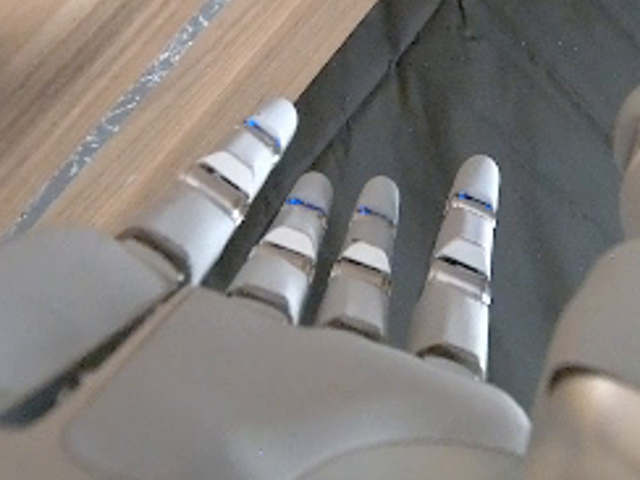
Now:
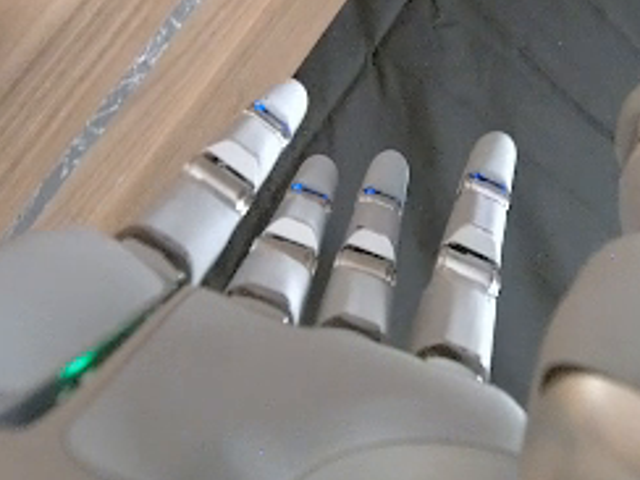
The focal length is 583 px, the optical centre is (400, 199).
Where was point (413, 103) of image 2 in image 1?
[434, 115]
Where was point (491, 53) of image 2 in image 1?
[517, 72]
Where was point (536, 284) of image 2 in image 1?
[548, 313]
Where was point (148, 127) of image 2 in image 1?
[164, 126]
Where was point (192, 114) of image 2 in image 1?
[208, 116]
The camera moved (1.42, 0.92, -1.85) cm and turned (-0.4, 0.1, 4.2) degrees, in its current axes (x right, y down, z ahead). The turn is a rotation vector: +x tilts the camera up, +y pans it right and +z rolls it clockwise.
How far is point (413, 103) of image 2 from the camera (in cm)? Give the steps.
In image 1: (434, 115)
Lens distortion: small, but non-square pixels can throw off triangulation
Depth ~ 60.2 cm
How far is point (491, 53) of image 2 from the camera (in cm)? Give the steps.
In image 1: (517, 72)
Lens distortion: small, but non-square pixels can throw off triangulation
Depth ~ 62.7 cm
